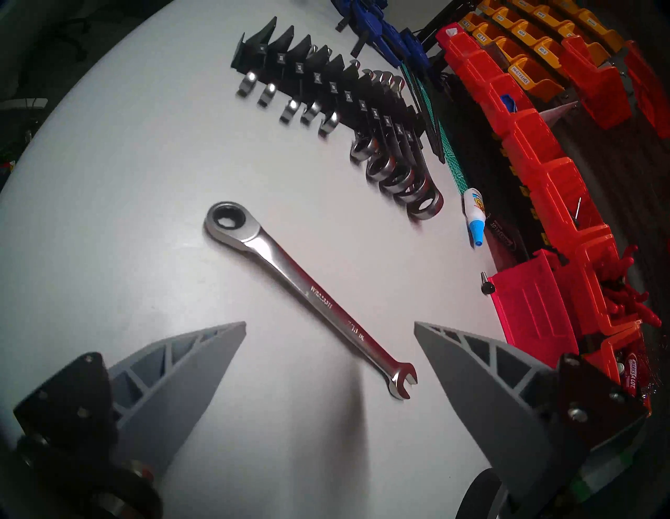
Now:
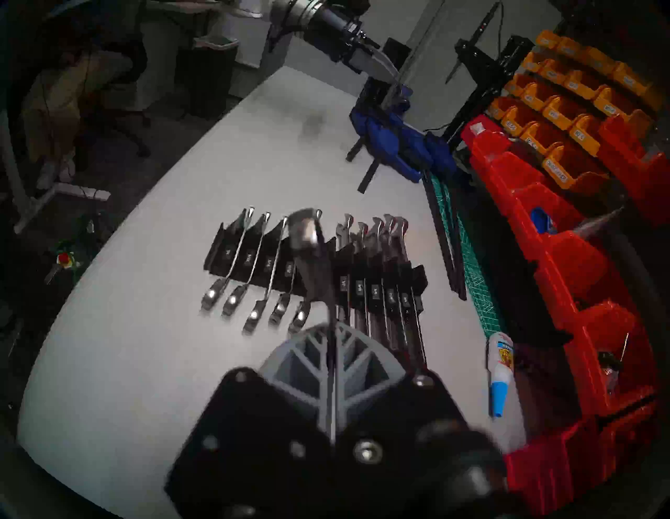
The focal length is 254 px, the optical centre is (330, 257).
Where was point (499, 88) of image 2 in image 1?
[474, 5]
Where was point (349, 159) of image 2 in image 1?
[338, 30]
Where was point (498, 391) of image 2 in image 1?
[477, 226]
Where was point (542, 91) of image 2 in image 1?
[512, 15]
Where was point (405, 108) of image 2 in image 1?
[383, 5]
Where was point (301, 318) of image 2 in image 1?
[334, 119]
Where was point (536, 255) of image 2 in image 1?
[505, 126]
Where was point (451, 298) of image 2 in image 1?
[433, 158]
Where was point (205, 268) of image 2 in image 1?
[233, 66]
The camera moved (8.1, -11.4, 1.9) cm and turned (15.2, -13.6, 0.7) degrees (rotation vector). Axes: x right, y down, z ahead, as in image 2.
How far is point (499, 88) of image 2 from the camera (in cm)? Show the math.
Same point in image 1: (474, 5)
Lens distortion: too large to triangulate
Depth by eye ≈ 50.7 cm
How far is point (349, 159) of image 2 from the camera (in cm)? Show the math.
Same point in image 1: (338, 30)
Lens distortion: too large to triangulate
Depth by eye ≈ 46.7 cm
